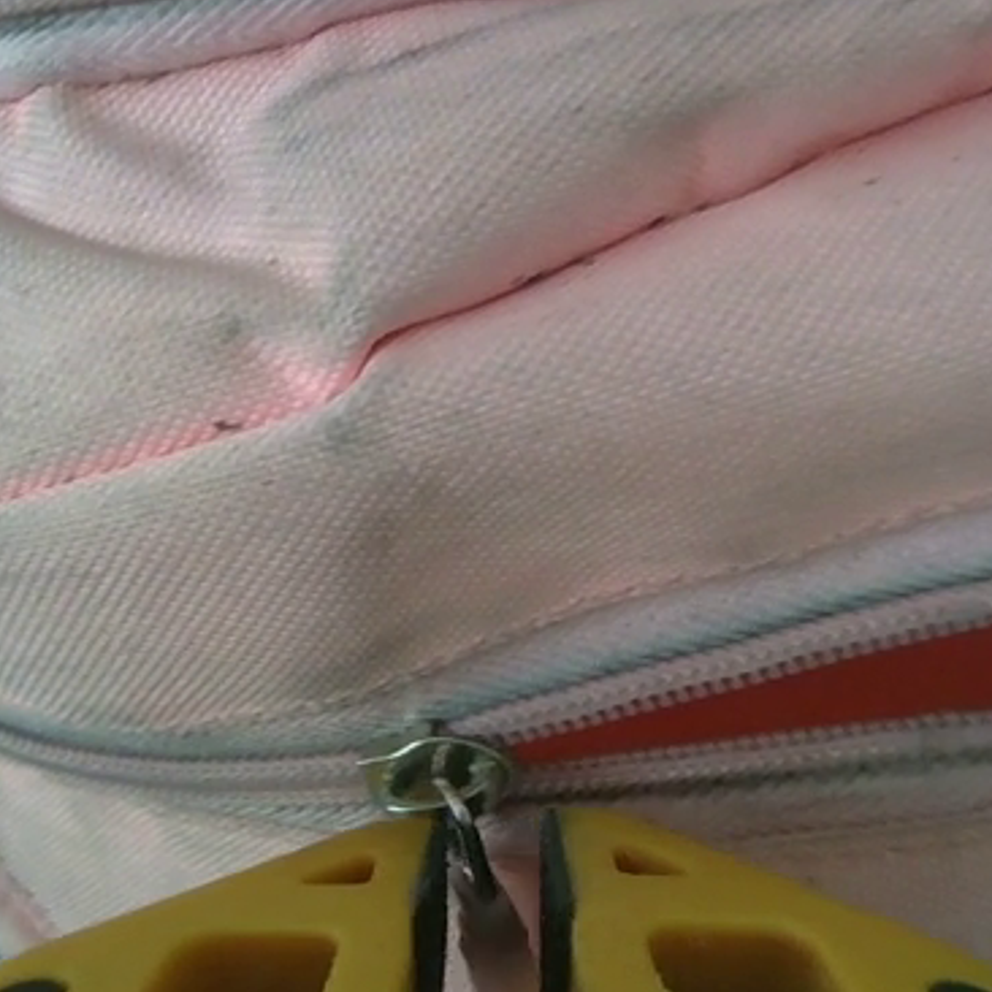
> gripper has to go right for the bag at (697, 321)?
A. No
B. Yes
B.
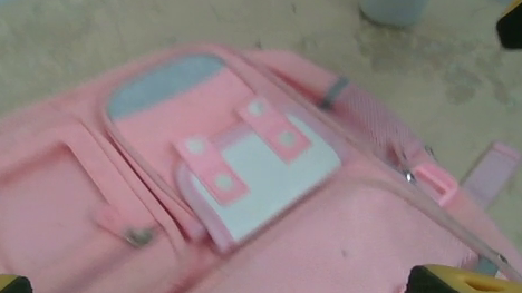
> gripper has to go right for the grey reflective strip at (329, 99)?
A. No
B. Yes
B.
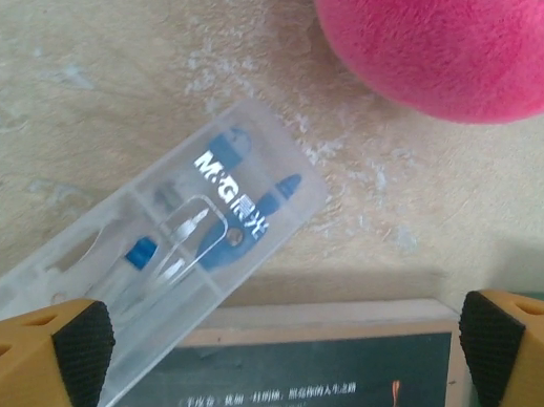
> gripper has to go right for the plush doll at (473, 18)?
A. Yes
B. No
A.
